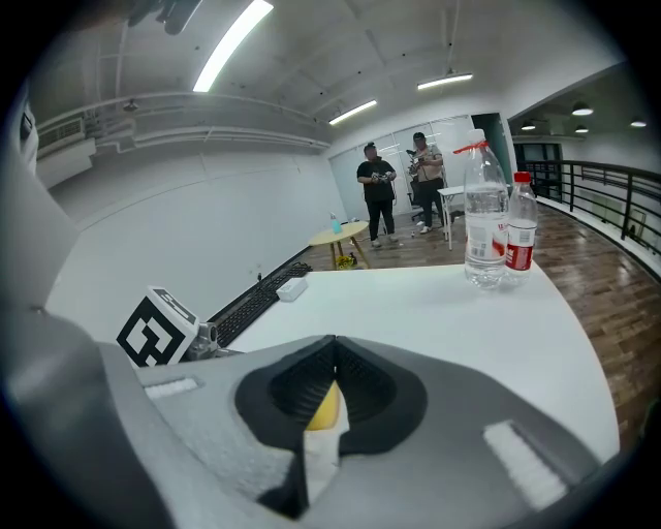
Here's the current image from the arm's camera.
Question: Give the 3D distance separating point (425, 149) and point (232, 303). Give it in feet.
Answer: 13.2 ft

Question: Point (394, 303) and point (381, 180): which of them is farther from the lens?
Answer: I think point (381, 180).

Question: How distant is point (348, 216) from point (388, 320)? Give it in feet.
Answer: I get 16.9 ft.

